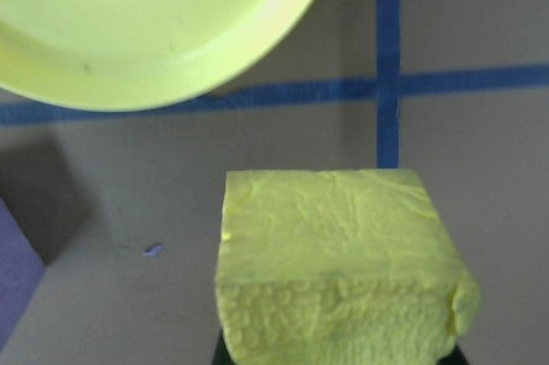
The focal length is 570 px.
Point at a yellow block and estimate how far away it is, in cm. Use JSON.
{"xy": [345, 286], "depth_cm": 13.0}
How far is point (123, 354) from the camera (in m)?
0.306
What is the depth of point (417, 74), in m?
0.262
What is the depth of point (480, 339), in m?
0.317
